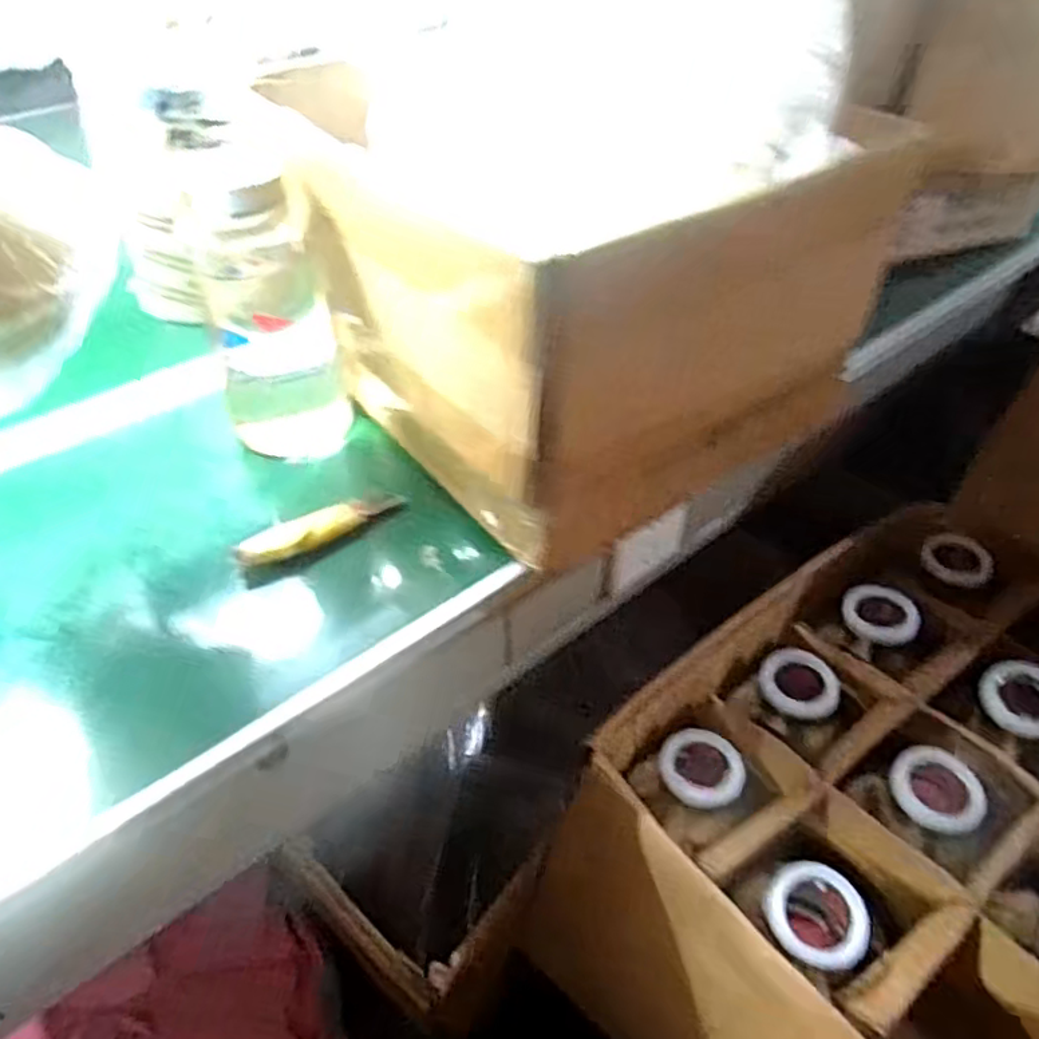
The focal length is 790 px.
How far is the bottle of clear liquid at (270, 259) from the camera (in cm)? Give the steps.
Edge pixels: (229, 113), (313, 460)
True size ≈ 24.7 cm
Apparent size = sqrt((313 - 229)^2 + (460 - 113)^2) = 357 px
Depth = focal length * true size / apparent size = 790 * 24.7 / 357 = 54.7 cm
